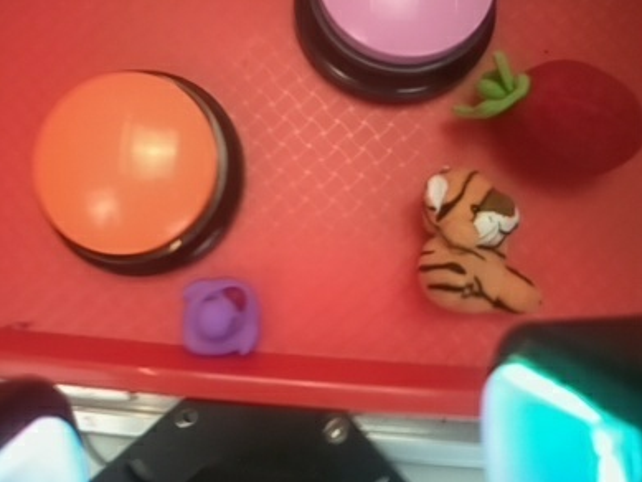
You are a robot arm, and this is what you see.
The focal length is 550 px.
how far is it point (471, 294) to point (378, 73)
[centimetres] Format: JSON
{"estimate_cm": 9.5}

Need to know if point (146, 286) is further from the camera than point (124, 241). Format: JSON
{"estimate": true}

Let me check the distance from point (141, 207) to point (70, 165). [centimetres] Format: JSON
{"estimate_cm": 3.2}

